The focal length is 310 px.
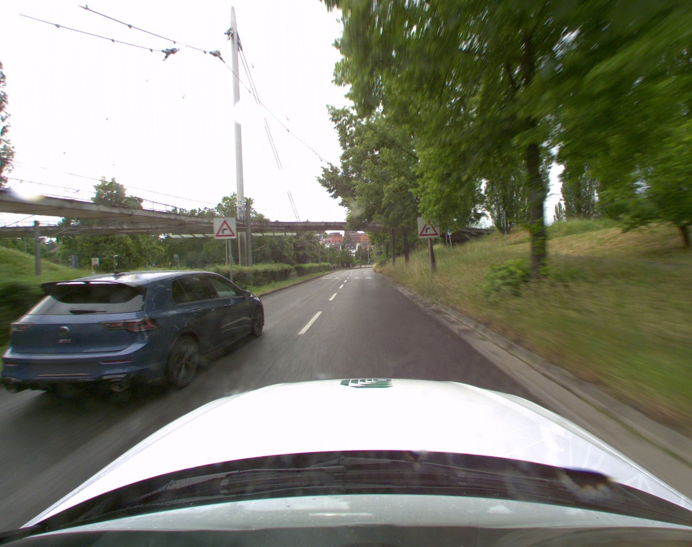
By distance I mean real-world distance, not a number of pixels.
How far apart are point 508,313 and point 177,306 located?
4924 millimetres

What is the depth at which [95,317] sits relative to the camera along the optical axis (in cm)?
306

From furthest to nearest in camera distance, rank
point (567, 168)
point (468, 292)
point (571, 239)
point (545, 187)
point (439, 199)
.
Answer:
point (571, 239)
point (439, 199)
point (567, 168)
point (468, 292)
point (545, 187)

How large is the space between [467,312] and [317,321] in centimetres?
362

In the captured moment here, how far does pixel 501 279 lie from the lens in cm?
644

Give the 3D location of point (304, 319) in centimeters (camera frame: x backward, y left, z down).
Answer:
(-839, 106, 118)

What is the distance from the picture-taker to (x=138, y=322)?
337 centimetres

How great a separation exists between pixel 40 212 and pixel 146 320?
692 inches

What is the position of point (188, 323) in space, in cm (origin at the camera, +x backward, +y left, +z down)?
(-409, 197, 62)

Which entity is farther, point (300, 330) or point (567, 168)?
point (567, 168)

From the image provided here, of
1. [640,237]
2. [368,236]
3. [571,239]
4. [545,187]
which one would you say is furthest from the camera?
[368,236]

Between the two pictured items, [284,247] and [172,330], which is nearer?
[172,330]

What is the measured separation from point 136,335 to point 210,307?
1536mm

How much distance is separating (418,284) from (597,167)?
6.83 m

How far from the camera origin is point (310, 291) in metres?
16.2

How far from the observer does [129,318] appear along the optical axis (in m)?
3.28

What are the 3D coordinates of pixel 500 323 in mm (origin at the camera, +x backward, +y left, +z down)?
(-5413, -2737, 864)

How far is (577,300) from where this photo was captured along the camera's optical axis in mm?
4411

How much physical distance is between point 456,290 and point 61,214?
64.2 ft

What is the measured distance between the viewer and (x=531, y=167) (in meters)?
6.19

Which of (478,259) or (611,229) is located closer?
(478,259)

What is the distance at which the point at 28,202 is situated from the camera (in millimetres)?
12870

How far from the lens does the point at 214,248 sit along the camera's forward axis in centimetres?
6902
